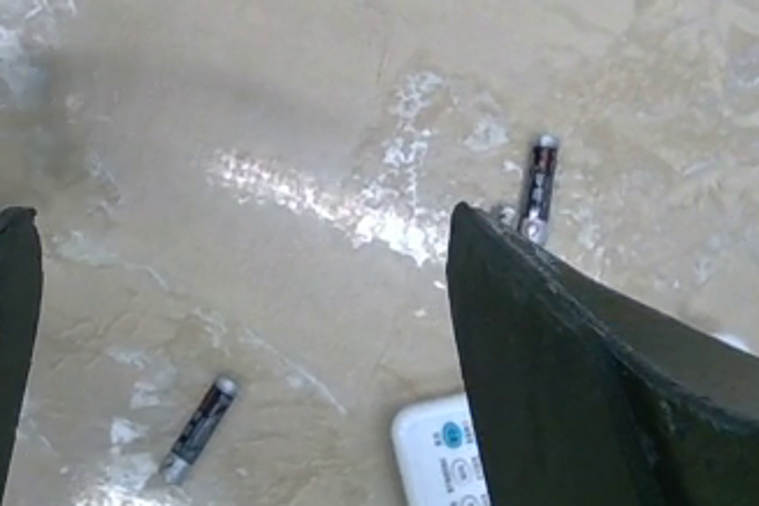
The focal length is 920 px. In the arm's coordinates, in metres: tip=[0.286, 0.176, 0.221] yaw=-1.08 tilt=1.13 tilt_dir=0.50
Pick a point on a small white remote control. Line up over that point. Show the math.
Small white remote control: at (435, 442)
Going straight down, the gripper lands at: (263, 301)
Gap right in the picture ≈ 0.059 m
Gap up in the picture ≈ -0.050 m
Picture right, in the arm's axes = (cos(yaw), sin(yaw)) = (cos(-1.08), sin(-1.08)) = (0.471, -0.882)
Picture up, in the arm's axes = (-sin(yaw), cos(yaw)) = (0.882, 0.471)
Move = gap right × picture right + gap up × picture up = 0.059 × (0.471, -0.882) + (-0.050) × (0.882, 0.471) = (-0.016, -0.076) m
Target = tip + move = (0.286, 0.176) + (-0.016, -0.076) = (0.270, 0.100) m
Distance to move = √((-0.016)² + (-0.076)²) = 0.078 m
Lined up before the move (within 0.02 m)? 0.078 ≥ 0.02, so no
